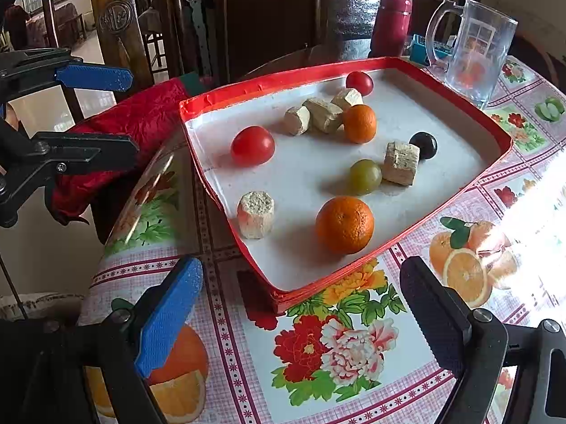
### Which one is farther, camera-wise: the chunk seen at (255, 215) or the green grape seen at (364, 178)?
The green grape.

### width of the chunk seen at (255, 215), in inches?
Around 0.9 in.

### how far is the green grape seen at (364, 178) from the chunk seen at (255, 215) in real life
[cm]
Around 8.7 cm.

